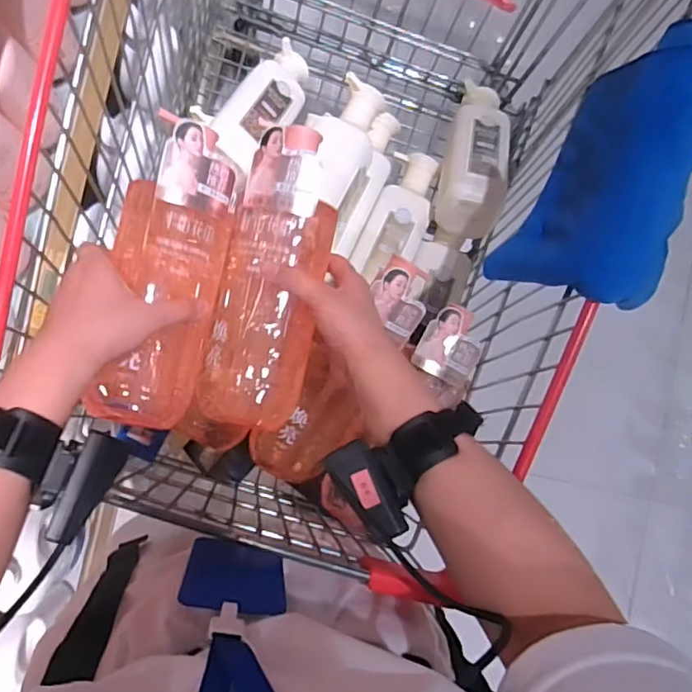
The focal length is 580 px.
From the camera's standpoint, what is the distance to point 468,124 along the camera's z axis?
0.755 m

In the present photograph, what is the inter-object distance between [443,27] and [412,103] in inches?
4.42

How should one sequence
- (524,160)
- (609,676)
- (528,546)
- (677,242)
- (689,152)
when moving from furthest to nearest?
(677,242)
(524,160)
(689,152)
(528,546)
(609,676)

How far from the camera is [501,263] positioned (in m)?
0.496

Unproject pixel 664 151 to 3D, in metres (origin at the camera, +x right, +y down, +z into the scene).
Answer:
(0.229, -0.140, 0.434)

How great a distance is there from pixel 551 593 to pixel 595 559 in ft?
3.759

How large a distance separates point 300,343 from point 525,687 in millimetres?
272

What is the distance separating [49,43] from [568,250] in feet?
1.315

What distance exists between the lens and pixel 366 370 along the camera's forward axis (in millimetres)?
418

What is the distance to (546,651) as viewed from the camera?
0.953 ft

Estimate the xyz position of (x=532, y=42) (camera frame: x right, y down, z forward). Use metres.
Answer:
(0.241, -0.395, 0.776)

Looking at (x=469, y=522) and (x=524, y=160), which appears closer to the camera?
(x=469, y=522)

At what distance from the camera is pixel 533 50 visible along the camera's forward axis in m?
0.786

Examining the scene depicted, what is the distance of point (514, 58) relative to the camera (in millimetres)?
797

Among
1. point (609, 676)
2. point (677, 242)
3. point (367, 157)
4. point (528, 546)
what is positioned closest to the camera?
point (609, 676)

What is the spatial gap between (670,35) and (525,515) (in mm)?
386

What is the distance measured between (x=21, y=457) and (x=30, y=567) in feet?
2.086

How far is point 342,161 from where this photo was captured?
2.190 feet

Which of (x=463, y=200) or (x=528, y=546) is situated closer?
(x=528, y=546)

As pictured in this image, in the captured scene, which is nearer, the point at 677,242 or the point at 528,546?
the point at 528,546

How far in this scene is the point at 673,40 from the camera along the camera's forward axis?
461mm

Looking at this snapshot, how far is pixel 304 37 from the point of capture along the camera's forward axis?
832 mm

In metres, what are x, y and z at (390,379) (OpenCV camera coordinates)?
(0.031, 0.024, 0.413)
